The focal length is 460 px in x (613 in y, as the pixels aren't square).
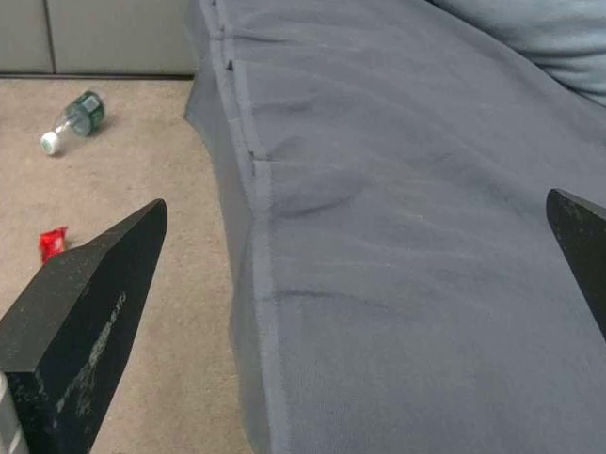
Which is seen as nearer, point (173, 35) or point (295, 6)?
point (295, 6)

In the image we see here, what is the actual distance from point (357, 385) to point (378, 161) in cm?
16.1

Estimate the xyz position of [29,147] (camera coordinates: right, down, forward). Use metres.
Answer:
(-0.579, -0.128, 0.978)

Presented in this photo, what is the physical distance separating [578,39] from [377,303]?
39.3 centimetres

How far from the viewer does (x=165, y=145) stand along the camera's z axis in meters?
1.048

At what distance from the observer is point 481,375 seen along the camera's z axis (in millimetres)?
218

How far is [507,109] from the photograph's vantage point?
441 mm

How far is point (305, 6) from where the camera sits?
61.4 centimetres

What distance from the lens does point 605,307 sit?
10.0 centimetres

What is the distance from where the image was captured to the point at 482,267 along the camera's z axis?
0.271 meters

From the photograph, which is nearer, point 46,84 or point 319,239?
point 319,239

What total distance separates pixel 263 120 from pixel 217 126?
0.098m

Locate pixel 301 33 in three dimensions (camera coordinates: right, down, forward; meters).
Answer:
(-0.001, -0.171, 0.529)

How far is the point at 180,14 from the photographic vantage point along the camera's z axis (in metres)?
1.244

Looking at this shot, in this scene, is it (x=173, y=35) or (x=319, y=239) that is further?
(x=173, y=35)

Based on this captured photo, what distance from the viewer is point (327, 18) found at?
59.0 centimetres

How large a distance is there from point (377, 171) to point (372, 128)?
0.176 feet

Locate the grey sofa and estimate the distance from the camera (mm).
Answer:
(393,172), 329 mm
